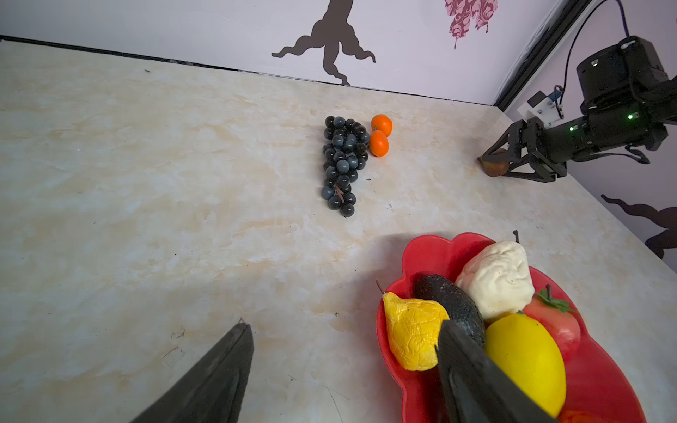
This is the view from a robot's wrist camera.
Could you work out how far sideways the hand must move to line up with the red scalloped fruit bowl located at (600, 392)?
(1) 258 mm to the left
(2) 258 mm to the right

2

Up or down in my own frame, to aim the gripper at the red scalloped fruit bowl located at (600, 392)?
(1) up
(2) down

2

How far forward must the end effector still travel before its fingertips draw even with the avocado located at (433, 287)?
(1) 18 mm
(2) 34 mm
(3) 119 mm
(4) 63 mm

3

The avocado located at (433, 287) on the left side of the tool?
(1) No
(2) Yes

1

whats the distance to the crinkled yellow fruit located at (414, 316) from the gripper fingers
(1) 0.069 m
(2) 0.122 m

2

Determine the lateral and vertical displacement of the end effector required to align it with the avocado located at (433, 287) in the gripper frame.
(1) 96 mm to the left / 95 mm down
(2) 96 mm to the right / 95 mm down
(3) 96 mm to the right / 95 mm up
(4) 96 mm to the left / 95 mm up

2

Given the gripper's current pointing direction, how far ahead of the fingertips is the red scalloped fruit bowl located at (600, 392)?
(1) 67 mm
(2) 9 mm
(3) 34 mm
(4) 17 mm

1

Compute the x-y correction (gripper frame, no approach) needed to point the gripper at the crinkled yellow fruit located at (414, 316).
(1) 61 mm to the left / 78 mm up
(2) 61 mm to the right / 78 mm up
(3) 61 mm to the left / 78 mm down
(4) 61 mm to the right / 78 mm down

4

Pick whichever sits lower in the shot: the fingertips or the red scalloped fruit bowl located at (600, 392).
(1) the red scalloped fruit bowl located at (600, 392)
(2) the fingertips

1

